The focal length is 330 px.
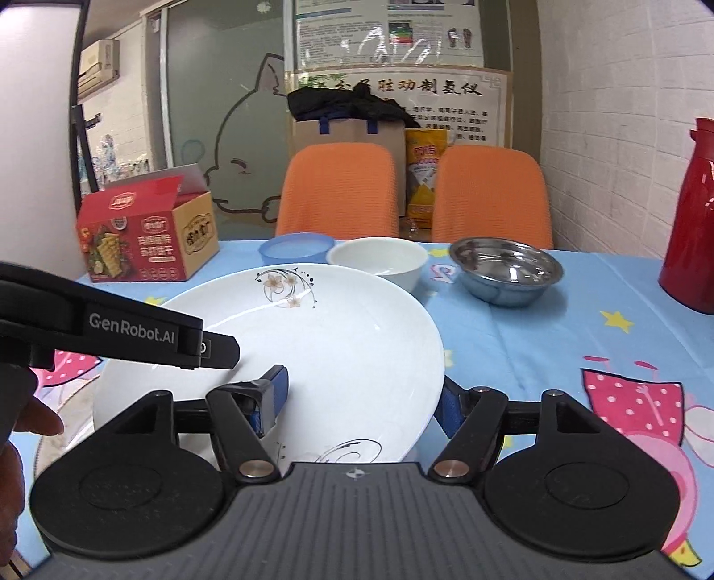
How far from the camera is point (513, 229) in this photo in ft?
2.968

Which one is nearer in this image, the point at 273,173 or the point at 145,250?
the point at 145,250

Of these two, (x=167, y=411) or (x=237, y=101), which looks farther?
(x=237, y=101)

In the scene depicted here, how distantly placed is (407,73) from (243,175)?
89.6cm

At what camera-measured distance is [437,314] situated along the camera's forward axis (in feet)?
1.150

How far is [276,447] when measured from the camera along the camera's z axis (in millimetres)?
124

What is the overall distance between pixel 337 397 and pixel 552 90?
1400 mm

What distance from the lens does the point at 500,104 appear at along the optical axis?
3.752 ft

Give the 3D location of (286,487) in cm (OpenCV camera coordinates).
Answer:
(-1.3, 3.5, 5.1)

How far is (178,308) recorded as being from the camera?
18.0 centimetres

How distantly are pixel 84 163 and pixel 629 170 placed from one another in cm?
131.2

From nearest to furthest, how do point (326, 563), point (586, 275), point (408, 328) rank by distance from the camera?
point (326, 563) < point (408, 328) < point (586, 275)

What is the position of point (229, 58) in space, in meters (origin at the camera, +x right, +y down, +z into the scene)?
(-0.612, -1.113, 1.229)

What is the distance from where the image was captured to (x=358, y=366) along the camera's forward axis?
6.10 inches

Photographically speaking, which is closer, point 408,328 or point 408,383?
point 408,383

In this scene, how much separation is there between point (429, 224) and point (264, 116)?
900 mm

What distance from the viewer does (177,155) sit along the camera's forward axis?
149.2 centimetres

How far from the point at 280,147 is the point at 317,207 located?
654 mm

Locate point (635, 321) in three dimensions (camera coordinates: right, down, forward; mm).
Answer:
(349, 39, 309)

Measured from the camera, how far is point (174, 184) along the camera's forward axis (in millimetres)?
414

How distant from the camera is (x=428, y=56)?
110.6 centimetres

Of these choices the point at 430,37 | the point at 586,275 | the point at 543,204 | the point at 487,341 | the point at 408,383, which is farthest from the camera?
the point at 430,37

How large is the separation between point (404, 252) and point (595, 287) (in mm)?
285
